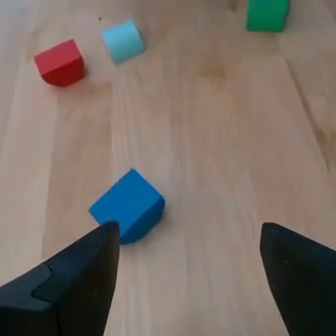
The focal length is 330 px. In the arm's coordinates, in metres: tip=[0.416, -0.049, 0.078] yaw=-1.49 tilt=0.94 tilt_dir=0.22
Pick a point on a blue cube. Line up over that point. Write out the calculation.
Blue cube: pixel (127, 205)
Going straight down, the gripper lands at: (209, 301)
Offset right in the image ≈ -0.042 m
Offset up in the image ≈ 0.051 m
Image right, in the arm's axes = (cos(yaw), sin(yaw)) = (cos(-1.49), sin(-1.49)) = (0.081, -0.997)
Image up, in the arm's axes = (-sin(yaw), cos(yaw)) = (0.997, 0.081)
Move = offset right * image right + offset up * image up = -0.042 * (0.081, -0.997) + 0.051 * (0.997, 0.081) = (0.047, 0.046) m
New position = tip + move = (0.416, -0.049) + (0.047, 0.046) = (0.463, -0.003) m
Length of the move = sqrt(0.047^2 + 0.046^2) = 0.066 m
Lined up before moving (within 0.02 m)? 0.066 >= 0.02, so no
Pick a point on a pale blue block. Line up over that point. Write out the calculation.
Pale blue block: pixel (122, 40)
Going straight down, the gripper lands at: (209, 301)
Offset right in the image ≈ -0.056 m
Offset up in the image ≈ 0.213 m
Image right, in the arm's axes = (cos(yaw), sin(yaw)) = (cos(-1.49), sin(-1.49)) = (0.081, -0.997)
Image up, in the arm's axes = (-sin(yaw), cos(yaw)) = (0.997, 0.081)
Move = offset right * image right + offset up * image up = -0.056 * (0.081, -0.997) + 0.213 * (0.997, 0.081) = (0.208, 0.073) m
New position = tip + move = (0.416, -0.049) + (0.208, 0.073) = (0.624, 0.024) m
Length of the move = sqrt(0.208^2 + 0.073^2) = 0.220 m
Lined up before moving (within 0.02 m)? 0.220 >= 0.02, so no
